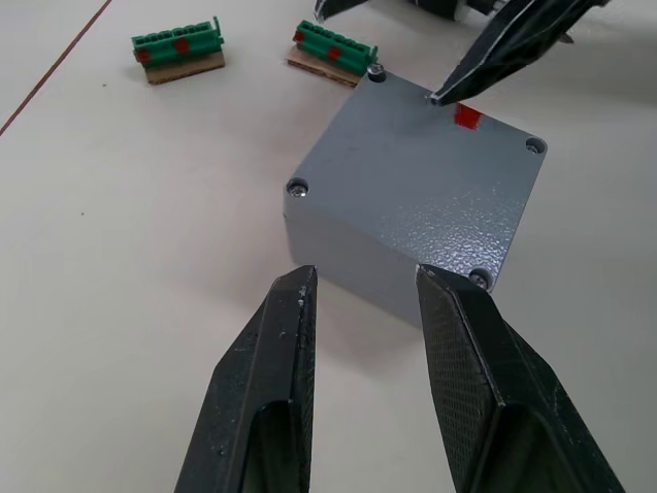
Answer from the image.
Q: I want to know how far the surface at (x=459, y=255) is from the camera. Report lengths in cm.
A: Approx. 13.2 cm
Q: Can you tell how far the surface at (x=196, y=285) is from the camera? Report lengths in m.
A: Approx. 0.181 m
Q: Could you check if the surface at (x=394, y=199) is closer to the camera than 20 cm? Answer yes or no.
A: Yes
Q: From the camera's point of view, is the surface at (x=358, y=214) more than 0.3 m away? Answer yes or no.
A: No
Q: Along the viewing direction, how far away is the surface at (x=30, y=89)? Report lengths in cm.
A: Approx. 22.2 cm
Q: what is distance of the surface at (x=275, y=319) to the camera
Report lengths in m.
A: Approx. 0.071 m
